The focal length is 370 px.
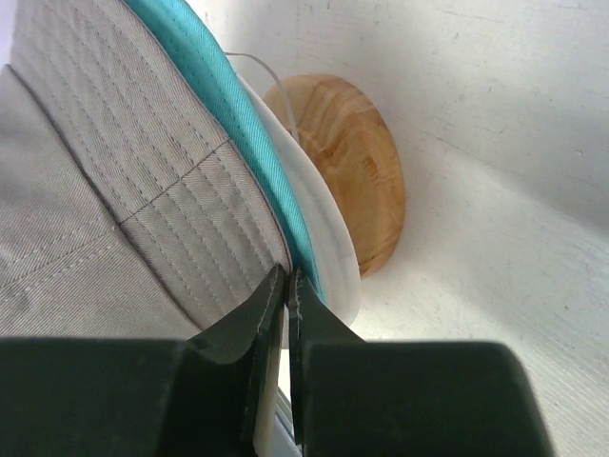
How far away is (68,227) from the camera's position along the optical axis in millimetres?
164

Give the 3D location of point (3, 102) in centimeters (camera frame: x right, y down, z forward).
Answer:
(-14.3, -6.3, 17.5)

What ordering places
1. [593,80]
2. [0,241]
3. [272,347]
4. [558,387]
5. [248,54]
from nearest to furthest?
[272,347]
[593,80]
[0,241]
[558,387]
[248,54]

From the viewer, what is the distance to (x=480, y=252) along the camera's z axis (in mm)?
194

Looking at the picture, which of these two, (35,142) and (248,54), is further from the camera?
(248,54)

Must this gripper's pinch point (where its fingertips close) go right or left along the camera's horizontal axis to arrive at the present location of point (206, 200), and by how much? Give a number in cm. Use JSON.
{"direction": "left", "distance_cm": 3.5}

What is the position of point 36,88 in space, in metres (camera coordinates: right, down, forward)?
(-0.127, -0.069, 0.174)

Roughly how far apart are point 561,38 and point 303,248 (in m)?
0.126

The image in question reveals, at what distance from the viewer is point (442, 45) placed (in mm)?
177

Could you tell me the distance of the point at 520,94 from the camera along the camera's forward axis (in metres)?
0.156

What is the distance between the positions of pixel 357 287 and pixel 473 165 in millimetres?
83

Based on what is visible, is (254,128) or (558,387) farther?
(558,387)

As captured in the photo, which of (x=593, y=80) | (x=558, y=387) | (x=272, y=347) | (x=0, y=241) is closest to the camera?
(x=272, y=347)

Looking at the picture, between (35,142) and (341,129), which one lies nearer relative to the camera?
(35,142)

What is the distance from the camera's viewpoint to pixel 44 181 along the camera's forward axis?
0.552 ft

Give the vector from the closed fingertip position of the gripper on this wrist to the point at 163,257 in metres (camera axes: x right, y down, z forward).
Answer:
(-0.056, -0.006, 0.015)

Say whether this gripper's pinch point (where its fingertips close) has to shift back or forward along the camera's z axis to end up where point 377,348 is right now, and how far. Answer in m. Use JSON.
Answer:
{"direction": "back", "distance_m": 0.117}

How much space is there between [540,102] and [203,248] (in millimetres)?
153

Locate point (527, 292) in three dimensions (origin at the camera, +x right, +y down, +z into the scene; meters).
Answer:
(0.108, 0.028, 0.179)

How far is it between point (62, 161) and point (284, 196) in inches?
4.28

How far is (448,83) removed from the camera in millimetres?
181

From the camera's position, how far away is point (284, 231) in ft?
0.488

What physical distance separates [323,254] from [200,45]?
9.6cm

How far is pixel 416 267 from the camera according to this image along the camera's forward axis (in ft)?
0.768

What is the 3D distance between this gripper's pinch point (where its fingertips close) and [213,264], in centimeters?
3.6

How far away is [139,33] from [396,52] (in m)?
0.128

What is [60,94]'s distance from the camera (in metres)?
0.170
